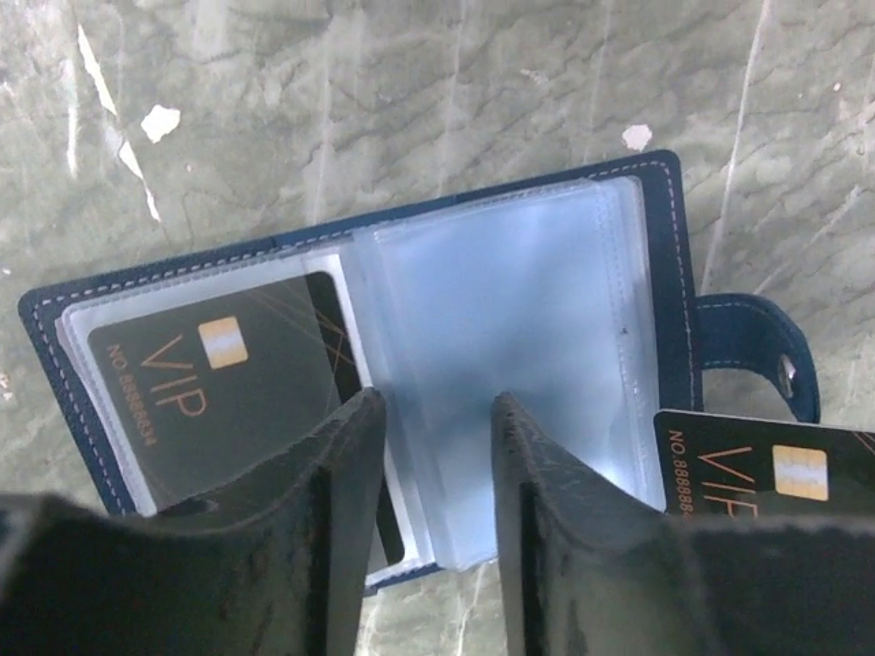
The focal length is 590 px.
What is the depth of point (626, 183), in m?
0.137
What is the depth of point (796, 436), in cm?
10.3
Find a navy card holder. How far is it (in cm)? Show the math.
Position in the image: (507, 287)
Edge pixels: (88, 465), (779, 307)
Apparent size = sqrt((779 - 88)^2 + (465 - 307)^2) = 709 px
True size ≈ 17.5 cm
Distance from the camera = focal length * true size / apparent size = 590 * 17.5 / 709 = 14.6 cm
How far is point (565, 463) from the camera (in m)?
0.096
